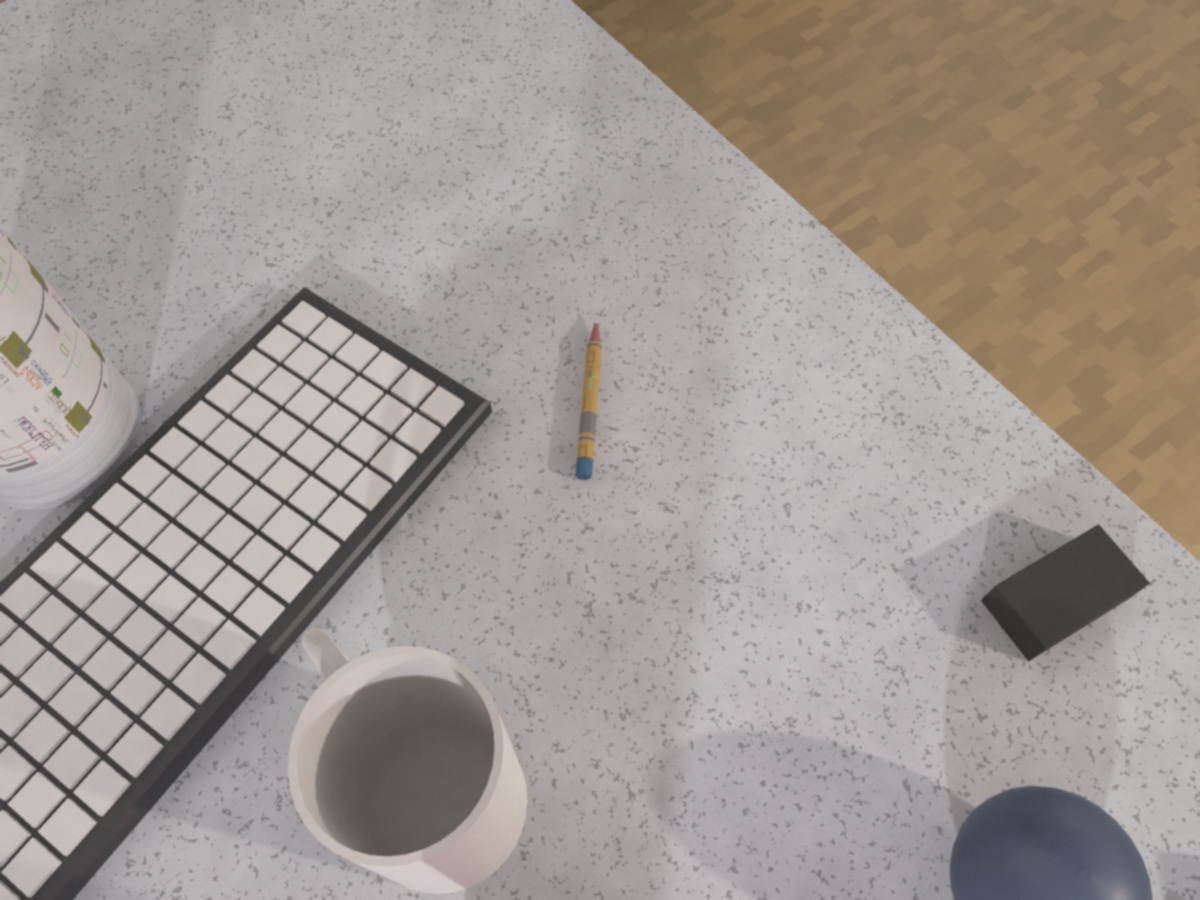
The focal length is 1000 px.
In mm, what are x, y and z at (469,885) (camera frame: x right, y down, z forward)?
(-54, 180, 416)

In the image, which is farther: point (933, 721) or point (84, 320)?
point (84, 320)

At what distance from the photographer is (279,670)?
0.465 metres

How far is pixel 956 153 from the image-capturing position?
1573mm

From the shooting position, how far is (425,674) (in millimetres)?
375

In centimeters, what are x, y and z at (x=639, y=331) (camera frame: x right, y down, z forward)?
(2.2, -6.5, 55.2)

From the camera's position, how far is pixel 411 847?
1.393ft

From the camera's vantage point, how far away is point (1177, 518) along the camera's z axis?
1.280 m

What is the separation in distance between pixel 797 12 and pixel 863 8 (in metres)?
0.115

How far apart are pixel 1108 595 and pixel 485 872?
301mm

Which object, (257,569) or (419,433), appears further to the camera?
(419,433)

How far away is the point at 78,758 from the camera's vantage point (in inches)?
16.94

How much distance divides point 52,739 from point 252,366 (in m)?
0.199

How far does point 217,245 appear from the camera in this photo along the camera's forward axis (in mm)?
582

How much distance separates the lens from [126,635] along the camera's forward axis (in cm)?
45.6

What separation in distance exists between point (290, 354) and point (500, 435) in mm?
120

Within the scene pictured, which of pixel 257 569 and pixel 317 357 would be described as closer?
pixel 257 569
